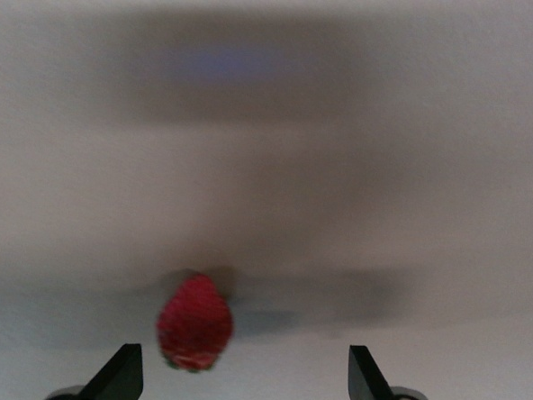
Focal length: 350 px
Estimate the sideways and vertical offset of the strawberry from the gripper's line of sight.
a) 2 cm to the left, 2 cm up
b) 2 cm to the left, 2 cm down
a
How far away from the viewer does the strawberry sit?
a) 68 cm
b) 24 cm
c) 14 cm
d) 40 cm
c
